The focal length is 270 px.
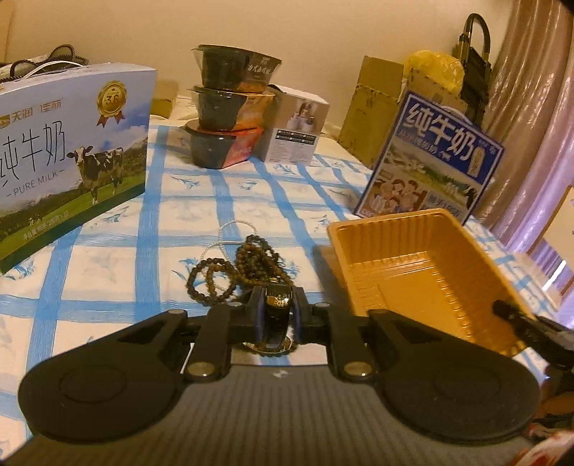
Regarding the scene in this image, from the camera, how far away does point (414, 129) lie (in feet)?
1.397

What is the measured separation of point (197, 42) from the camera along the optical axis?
0.868 m

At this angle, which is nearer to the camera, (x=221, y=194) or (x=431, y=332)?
(x=431, y=332)

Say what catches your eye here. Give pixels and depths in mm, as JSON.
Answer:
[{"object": "black watch strap", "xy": [274, 305], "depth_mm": 122}, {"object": "checked bench", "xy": [108, 258], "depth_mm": 269}, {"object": "yellow tray", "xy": [423, 272], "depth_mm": 377}]

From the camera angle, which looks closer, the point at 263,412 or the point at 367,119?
the point at 263,412

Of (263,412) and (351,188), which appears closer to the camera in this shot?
(263,412)

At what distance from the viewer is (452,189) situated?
435 millimetres

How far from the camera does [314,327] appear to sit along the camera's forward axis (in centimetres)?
9.3

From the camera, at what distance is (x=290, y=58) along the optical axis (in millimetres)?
1032

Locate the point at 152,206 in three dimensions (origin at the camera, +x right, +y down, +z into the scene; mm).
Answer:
(-193, -31, 372)

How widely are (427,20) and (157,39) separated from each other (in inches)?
56.46

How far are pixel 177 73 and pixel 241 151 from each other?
2.206ft

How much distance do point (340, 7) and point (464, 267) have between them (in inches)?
48.79

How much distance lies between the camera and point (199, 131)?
48.6 centimetres

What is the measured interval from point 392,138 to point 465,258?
25.6cm

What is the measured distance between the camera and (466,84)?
1208mm

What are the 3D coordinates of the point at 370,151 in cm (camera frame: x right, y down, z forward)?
(32.5, -27.1, 89.1)

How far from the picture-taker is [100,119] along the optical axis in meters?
0.252
